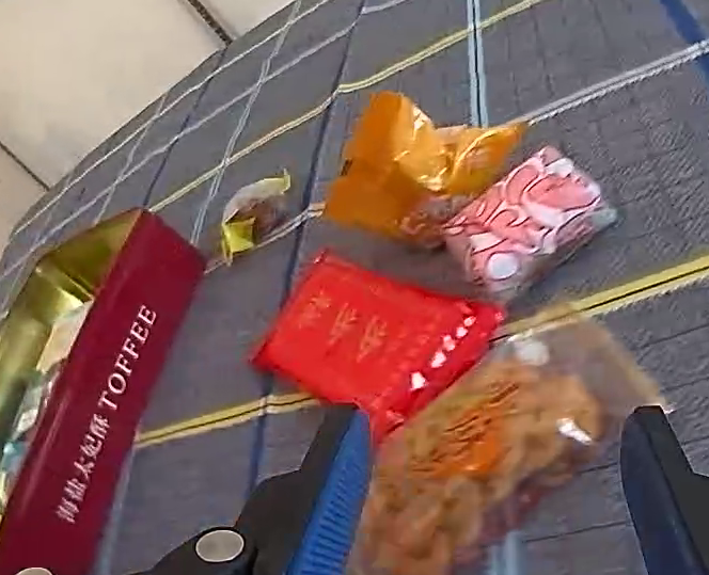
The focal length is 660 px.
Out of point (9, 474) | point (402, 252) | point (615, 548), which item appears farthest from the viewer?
point (9, 474)

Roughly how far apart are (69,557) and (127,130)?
1.955 feet

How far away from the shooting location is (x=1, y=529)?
26.2cm

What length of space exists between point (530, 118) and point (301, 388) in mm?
150

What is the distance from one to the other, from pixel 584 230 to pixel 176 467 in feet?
0.672

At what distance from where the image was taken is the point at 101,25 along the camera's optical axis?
86.5cm

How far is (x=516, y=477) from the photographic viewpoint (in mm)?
163

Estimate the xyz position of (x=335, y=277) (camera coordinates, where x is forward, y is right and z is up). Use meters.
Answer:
(0.268, -0.008, 0.004)

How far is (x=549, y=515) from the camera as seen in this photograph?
0.163m

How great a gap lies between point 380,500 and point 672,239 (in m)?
0.119

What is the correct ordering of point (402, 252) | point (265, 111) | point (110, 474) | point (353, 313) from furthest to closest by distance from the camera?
point (265, 111), point (110, 474), point (402, 252), point (353, 313)

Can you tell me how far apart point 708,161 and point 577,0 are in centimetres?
15.8

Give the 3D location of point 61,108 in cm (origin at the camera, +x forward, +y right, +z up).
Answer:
(98.5, -49.7, 28.1)

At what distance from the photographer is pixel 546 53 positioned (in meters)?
0.294

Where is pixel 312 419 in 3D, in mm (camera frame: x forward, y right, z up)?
(247, -17, -50)

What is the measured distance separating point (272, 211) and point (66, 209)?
0.494 m

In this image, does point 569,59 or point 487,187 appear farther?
point 569,59

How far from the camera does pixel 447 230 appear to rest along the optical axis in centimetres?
22.2

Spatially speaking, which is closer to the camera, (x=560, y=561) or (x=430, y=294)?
(x=560, y=561)

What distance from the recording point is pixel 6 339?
443 mm

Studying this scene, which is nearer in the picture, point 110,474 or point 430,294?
point 430,294

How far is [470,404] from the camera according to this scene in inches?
6.96

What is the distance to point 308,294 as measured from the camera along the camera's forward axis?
0.275 meters
